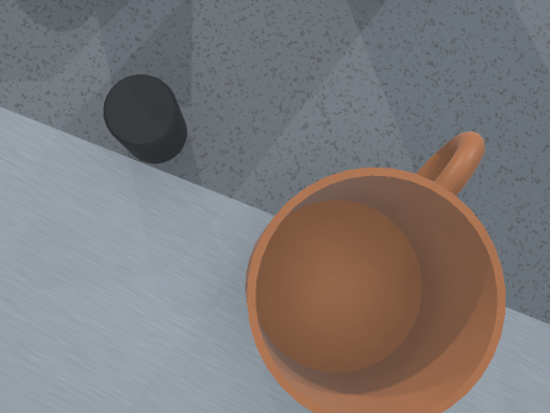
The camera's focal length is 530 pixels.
<question>The surface at (x=341, y=231) is how far from the camera?</question>
<answer>0.266 meters</answer>
<question>Determine whether the cylinder at (x=145, y=118) is positioned farther from the camera than the surface at (x=488, y=184). Write 1 for yes and 0 for no.</question>
<answer>0</answer>
<question>How far is the surface at (x=65, y=218) from the cylinder at (x=145, y=118)?</question>
<answer>0.074 meters</answer>
<question>how far away is the mug at (x=379, y=292) from the camera in this shot</question>
<answer>0.264 meters</answer>
<question>How much distance separates the camera from the surface at (x=65, y=218)?</question>
<answer>0.262 meters</answer>
